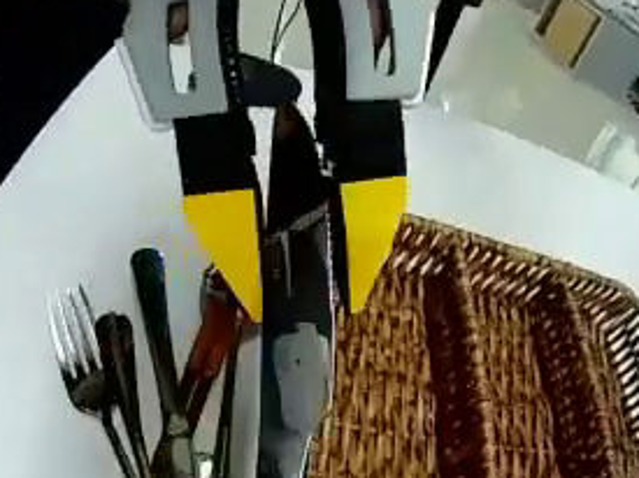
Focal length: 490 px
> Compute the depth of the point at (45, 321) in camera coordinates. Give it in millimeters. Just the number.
210
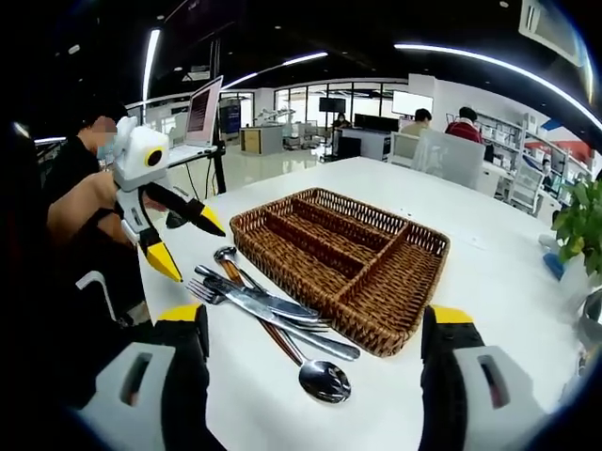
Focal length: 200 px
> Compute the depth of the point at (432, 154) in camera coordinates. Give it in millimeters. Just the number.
971
